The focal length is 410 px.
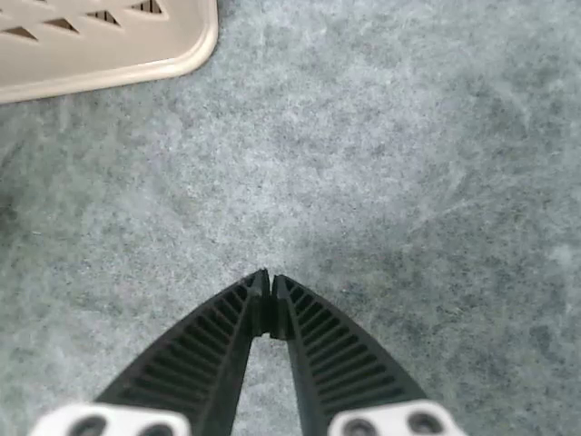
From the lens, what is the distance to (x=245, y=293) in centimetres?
12.1

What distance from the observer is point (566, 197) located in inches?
5.48

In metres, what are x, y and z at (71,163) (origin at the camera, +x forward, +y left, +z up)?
(0.170, 0.094, 0.023)

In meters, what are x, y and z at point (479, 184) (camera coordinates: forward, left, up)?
(0.144, -0.063, 0.012)

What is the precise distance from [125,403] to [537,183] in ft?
0.458

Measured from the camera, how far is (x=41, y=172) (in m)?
0.171

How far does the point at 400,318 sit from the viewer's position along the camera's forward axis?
0.139 metres

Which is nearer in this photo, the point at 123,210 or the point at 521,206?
the point at 521,206

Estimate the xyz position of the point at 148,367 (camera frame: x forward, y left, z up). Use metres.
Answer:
(0.085, 0.031, -0.031)

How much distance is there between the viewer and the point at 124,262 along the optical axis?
15.9 centimetres

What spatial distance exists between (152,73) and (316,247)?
100 millimetres

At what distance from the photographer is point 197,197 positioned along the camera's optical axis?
6.29 inches

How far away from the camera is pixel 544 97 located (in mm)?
147

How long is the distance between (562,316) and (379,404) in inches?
3.46

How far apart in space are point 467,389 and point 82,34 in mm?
175

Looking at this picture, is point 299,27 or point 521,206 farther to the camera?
point 299,27

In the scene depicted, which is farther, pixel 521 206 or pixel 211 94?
pixel 211 94

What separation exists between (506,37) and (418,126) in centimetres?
4.7

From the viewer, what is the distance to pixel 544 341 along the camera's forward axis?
5.15 inches

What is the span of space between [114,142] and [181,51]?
0.046 m

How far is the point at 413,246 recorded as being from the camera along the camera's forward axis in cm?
14.3
